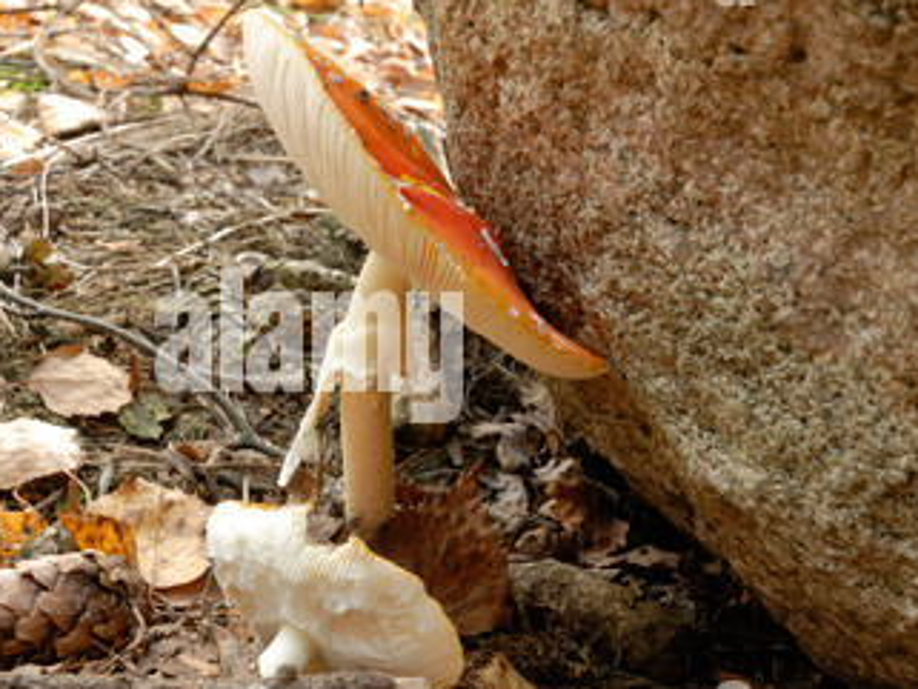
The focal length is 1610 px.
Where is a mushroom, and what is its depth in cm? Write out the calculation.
Pixel: (393, 258)
Endpoints: (273, 18), (387, 516)
Size in the image = sqrt((387 - 273)^2 + (516 - 18)^2) = 511 px
Physical size ≈ 14.3 cm
Distance from the camera = focal length * physical size / size in the image = 1610 * 14.3 / 511 = 45.1 cm
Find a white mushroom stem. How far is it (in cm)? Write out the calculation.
Pixel: (370, 393)
Endpoints: (364, 538), (378, 255)
Size in the image = sqrt((378 - 364)^2 + (538 - 255)^2) = 283 px
Physical size ≈ 8.9 cm
Distance from the camera = focal length * physical size / size in the image = 1610 * 8.9 / 283 = 50.6 cm
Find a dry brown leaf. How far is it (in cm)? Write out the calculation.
Pixel: (450, 553)
Endpoints: (407, 487), (499, 624)
Size in the image = sqrt((499 - 407)^2 + (624 - 487)^2) = 165 px
Physical size ≈ 5.3 cm
Distance from the camera = focal length * physical size / size in the image = 1610 * 5.3 / 165 = 51.7 cm
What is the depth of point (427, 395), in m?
0.646
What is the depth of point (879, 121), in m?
0.404
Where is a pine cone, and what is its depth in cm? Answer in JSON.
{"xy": [32, 610], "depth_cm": 48.3}
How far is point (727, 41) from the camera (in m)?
0.423
